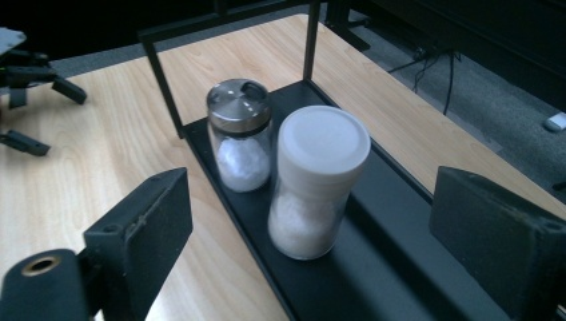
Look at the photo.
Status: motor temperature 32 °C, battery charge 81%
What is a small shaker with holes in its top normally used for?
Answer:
It is used for sprinkling salt or other seasoning onto food.
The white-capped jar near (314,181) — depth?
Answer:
~6.7 in
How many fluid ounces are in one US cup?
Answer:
8 fluid ounces
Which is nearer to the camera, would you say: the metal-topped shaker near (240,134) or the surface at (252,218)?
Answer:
the metal-topped shaker near (240,134)
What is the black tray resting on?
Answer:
The black tray is resting on a light wooden tabletop.
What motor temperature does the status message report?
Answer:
32 °C
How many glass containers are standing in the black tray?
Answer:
Two
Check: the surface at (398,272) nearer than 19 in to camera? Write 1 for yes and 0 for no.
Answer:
1
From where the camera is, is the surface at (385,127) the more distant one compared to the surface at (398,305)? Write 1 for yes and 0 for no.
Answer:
1
